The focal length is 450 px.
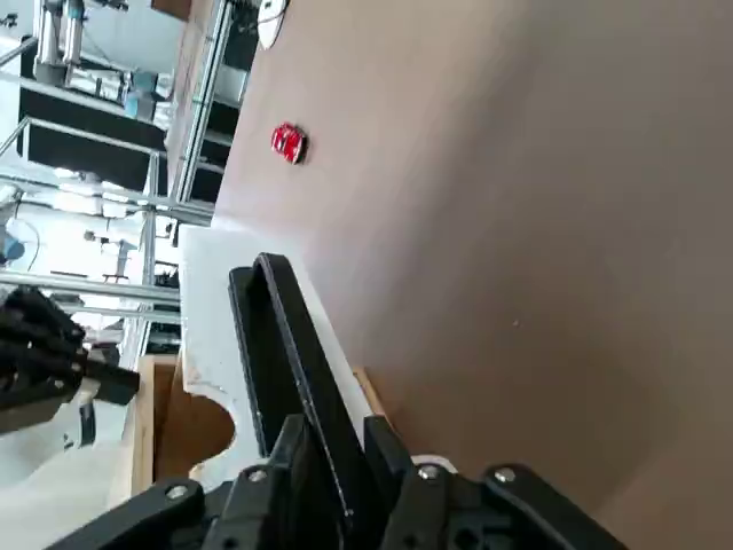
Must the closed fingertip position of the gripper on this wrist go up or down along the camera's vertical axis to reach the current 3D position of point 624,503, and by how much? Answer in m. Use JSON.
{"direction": "down", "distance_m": 0.059}

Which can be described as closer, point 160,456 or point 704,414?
point 704,414

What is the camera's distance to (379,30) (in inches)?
21.27

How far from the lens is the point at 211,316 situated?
213mm

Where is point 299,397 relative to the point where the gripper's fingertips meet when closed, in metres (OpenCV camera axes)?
(-0.018, -0.008, 0.016)

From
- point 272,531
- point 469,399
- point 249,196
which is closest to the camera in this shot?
point 272,531

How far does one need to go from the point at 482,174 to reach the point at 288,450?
10.96 inches

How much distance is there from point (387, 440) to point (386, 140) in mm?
407

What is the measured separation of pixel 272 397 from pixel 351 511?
6.1 cm

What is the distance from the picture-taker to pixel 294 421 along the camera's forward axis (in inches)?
5.63

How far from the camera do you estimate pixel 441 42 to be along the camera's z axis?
0.42 m

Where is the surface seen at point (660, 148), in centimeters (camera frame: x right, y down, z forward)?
(15.3, -6.7, 23.0)

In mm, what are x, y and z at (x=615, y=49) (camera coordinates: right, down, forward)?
(147, -135, 261)

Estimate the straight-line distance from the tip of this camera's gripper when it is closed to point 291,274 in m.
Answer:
0.08

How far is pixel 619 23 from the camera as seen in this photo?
0.26 m

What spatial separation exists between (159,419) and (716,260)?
36.1cm

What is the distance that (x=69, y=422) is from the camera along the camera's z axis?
27.82 inches

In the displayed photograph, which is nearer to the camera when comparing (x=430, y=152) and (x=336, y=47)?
(x=430, y=152)

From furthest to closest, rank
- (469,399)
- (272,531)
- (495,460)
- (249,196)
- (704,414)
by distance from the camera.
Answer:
(249,196), (469,399), (495,460), (704,414), (272,531)

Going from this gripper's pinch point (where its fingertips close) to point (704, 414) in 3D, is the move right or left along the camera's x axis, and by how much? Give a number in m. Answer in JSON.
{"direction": "right", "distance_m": 0.159}

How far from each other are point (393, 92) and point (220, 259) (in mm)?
322

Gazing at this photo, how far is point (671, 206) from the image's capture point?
8.71 inches

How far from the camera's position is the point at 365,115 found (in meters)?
0.54

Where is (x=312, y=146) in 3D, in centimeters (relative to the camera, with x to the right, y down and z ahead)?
(-8.6, -20.2, 68.4)

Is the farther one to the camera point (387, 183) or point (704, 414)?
point (387, 183)

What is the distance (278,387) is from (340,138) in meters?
0.47

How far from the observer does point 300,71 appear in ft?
2.60
